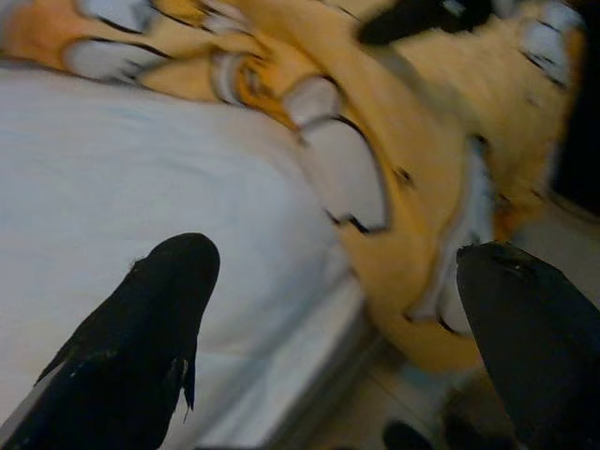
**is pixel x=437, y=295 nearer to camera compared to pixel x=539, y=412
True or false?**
false

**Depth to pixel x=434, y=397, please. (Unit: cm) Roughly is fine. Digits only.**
84

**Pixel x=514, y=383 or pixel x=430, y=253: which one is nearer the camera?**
pixel x=514, y=383

